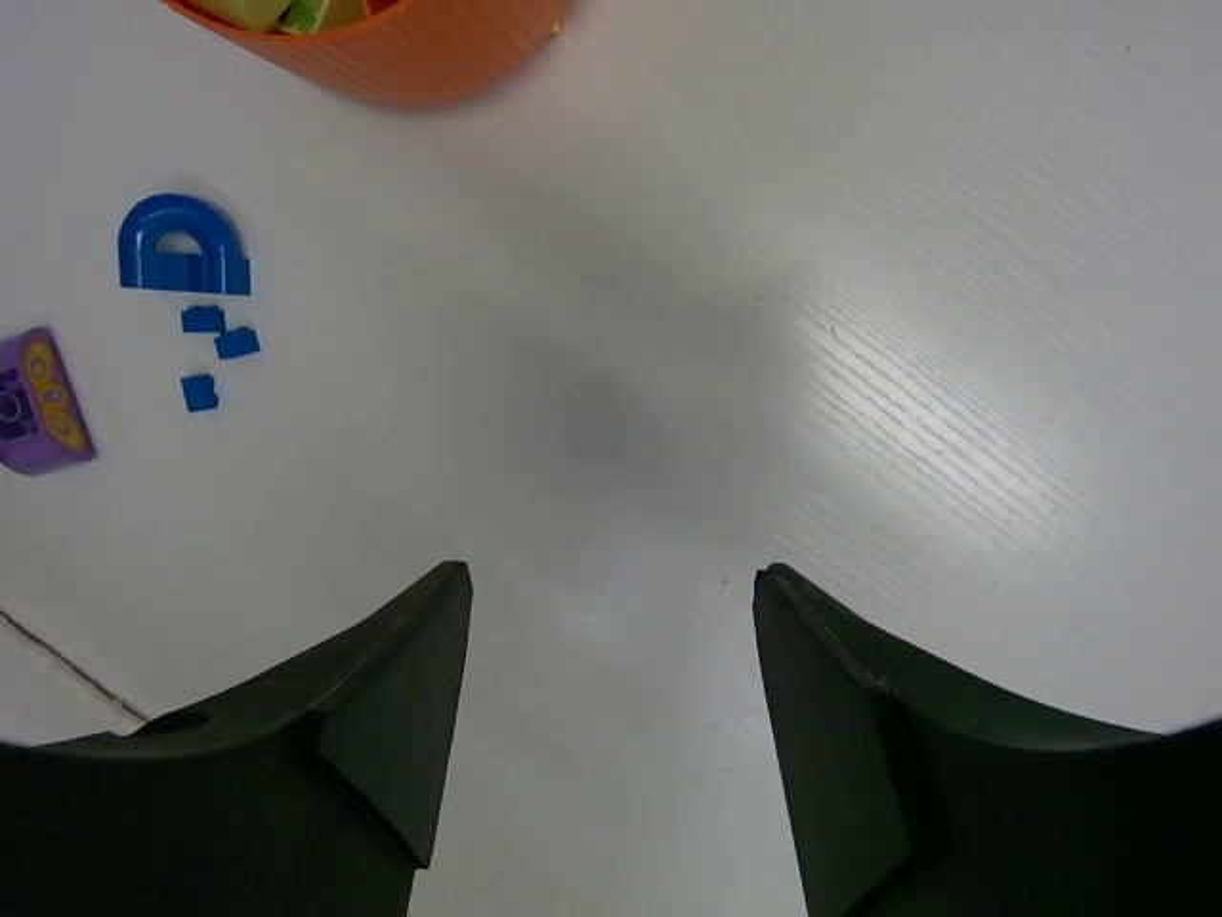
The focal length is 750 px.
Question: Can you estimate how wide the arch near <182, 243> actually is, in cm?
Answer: approximately 4.9 cm

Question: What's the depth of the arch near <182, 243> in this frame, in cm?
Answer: approximately 31.4 cm

